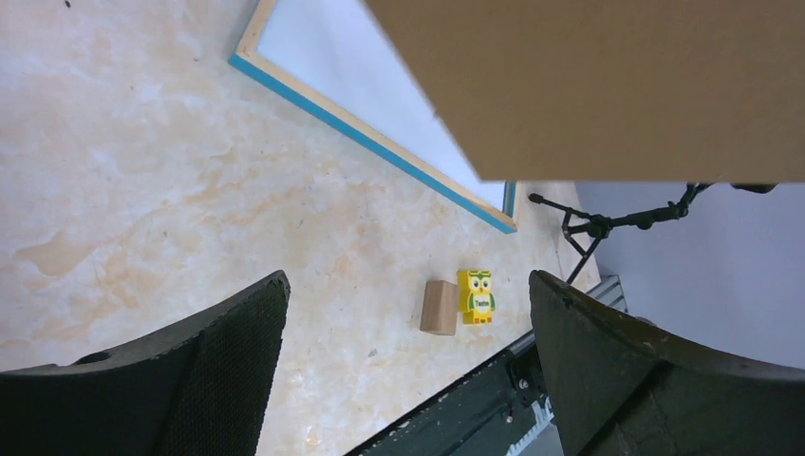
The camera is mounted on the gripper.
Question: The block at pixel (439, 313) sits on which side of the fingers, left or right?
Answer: right

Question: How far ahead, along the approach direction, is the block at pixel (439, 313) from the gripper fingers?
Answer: 15.1 cm

